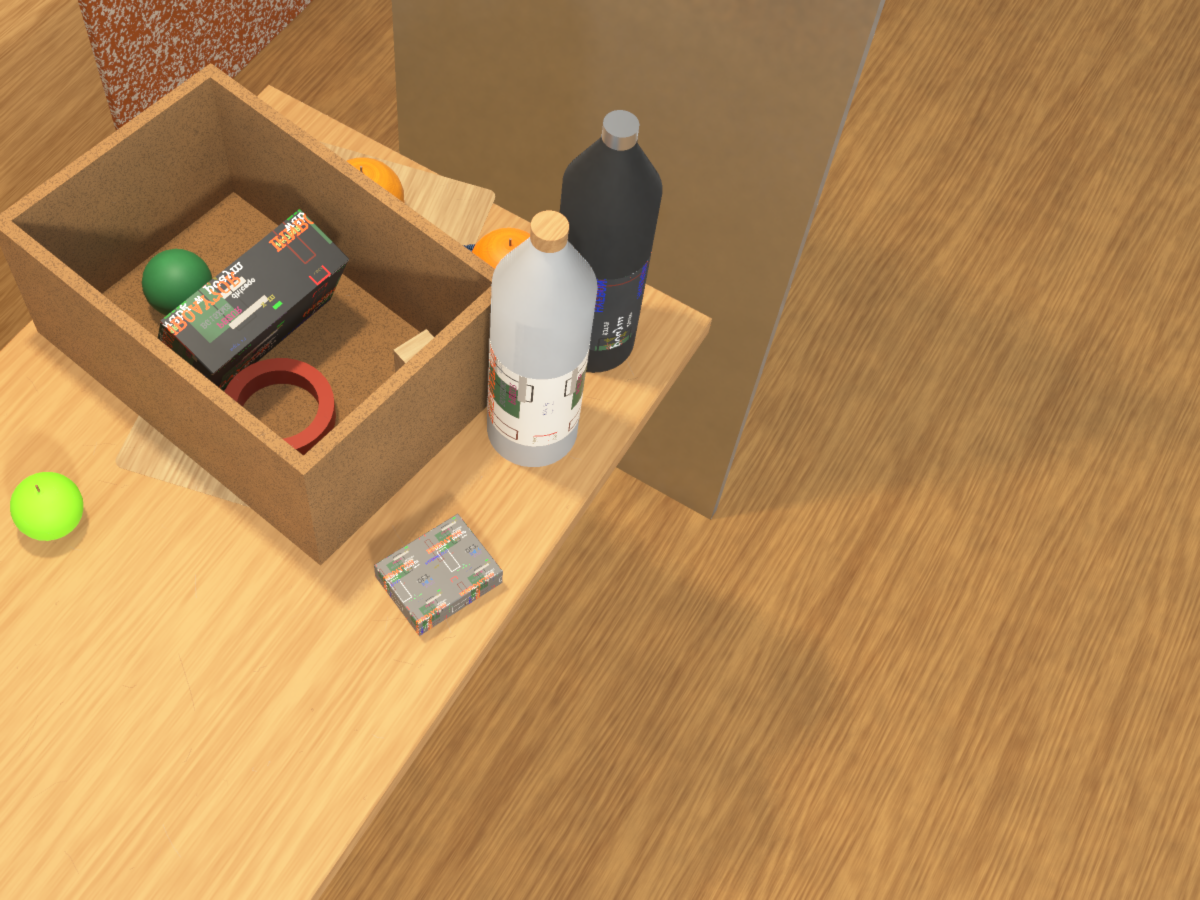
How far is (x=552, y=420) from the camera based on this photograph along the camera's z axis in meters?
1.329

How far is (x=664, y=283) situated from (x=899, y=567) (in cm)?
69.2

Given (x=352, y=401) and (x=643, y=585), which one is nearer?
(x=352, y=401)

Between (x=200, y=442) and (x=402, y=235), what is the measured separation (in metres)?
0.262

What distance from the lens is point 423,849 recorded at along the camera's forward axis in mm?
2049

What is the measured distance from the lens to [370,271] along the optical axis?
1.441m

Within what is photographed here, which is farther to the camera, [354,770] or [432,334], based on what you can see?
[432,334]

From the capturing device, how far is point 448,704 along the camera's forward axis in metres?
1.287

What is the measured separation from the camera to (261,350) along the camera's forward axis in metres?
1.397

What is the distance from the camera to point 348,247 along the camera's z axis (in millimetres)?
1437

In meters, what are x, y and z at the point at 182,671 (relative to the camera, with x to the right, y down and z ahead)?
(-0.361, 0.192, 1.268)

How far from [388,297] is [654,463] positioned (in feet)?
3.011

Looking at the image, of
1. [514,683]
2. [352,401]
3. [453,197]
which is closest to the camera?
[352,401]

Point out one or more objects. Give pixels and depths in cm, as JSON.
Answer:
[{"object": "box", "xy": [255, 301], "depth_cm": 133.6}]

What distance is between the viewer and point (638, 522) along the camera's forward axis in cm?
233.4

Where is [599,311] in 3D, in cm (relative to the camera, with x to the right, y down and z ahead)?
(0.0, -12.9, 136.7)

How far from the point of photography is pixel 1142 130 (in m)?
2.856

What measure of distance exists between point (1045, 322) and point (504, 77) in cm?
124.1
